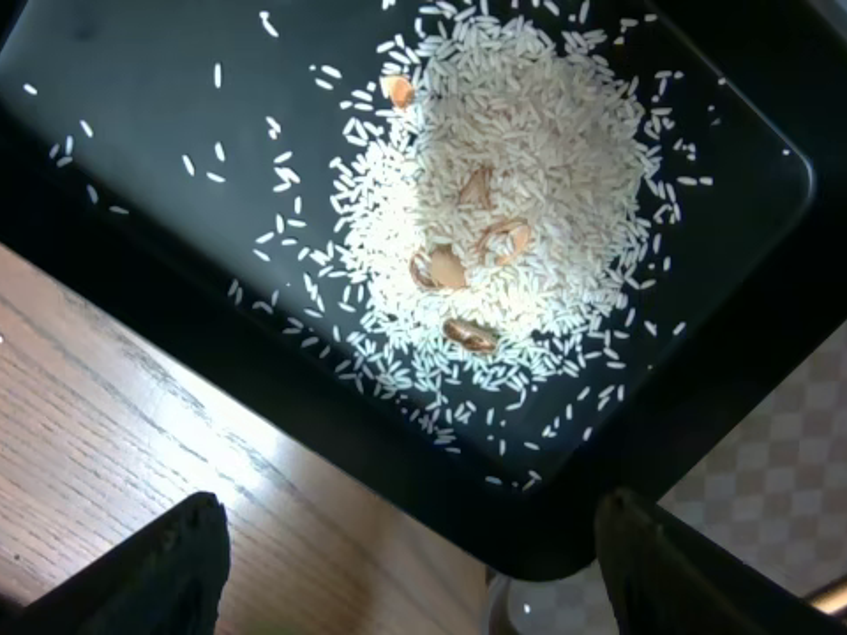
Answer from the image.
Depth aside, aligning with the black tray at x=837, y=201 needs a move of 5.8 in right and 0.9 in up.
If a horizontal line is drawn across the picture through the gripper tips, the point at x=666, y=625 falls below it.
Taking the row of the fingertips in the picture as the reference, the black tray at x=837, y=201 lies above it.
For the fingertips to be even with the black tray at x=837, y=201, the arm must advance 4.8 in.
